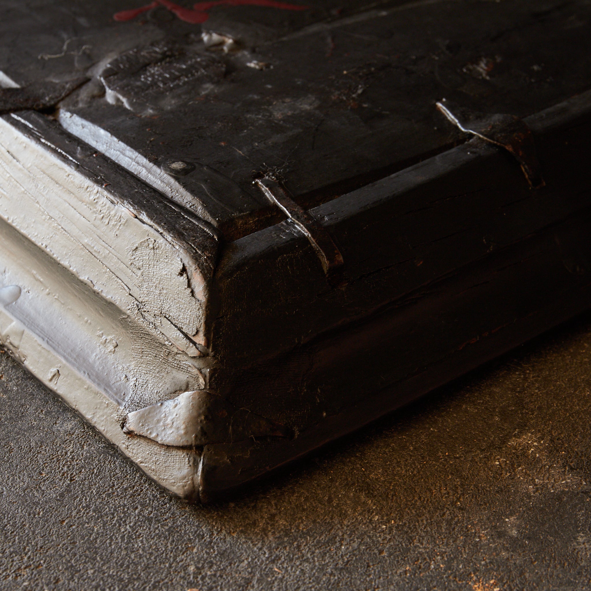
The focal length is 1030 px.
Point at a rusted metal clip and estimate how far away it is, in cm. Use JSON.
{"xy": [499, 136], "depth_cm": 29.6}
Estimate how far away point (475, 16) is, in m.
0.370
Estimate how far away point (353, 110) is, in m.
0.306
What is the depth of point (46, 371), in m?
0.284
